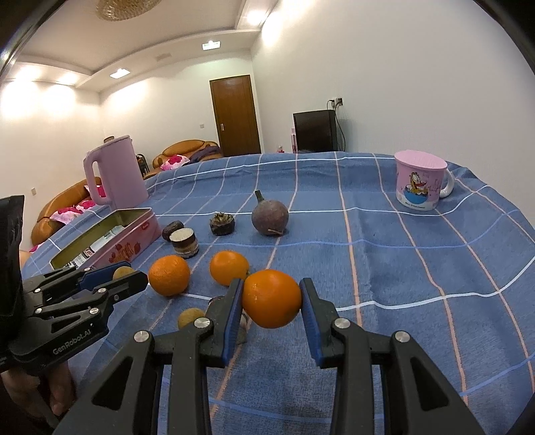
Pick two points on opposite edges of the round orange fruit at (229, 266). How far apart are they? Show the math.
Actual span ≈ 3.9 cm
Opposite edges: (210, 274), (246, 259)
Span in pixels = √((246 - 210)² + (274 - 259)²) = 39 px
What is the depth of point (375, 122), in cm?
112.4
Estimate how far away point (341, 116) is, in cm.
147.2
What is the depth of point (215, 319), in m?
0.082
